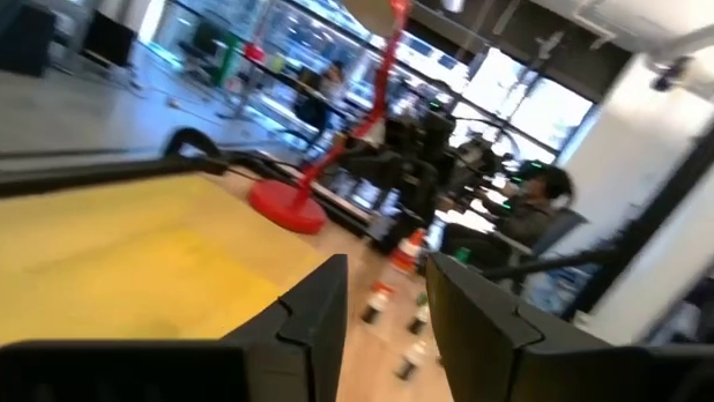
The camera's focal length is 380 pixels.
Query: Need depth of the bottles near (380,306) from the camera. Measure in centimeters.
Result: 48.8 cm
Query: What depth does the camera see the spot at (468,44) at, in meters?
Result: 4.052 m
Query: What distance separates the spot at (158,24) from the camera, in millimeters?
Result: 4483 mm
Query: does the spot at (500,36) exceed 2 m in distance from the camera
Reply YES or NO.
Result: YES
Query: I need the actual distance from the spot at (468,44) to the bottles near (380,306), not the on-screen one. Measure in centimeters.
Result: 417.3 cm
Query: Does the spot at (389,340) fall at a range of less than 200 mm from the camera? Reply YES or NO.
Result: NO
